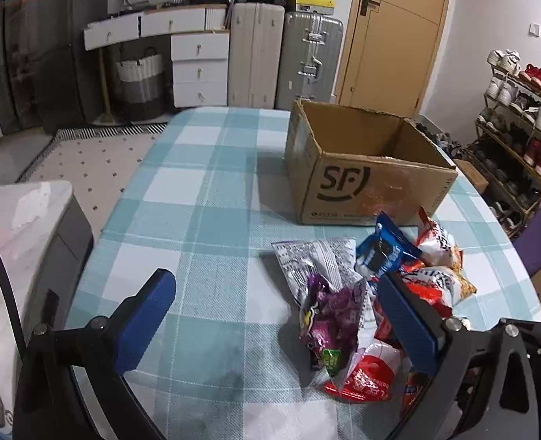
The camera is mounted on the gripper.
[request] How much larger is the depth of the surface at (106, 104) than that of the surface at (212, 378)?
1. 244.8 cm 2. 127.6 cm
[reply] 2
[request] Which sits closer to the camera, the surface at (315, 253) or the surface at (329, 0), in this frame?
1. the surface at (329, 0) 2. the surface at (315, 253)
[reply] 2
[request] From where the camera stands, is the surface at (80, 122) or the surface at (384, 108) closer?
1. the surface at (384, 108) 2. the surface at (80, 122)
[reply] 2
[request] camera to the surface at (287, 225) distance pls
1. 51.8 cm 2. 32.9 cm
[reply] 2
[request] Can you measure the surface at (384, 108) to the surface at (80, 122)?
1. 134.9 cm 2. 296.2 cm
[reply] 2
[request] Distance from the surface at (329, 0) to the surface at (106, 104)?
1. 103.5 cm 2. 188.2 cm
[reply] 2
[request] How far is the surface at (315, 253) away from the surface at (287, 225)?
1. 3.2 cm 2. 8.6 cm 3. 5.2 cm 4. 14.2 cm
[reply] 2
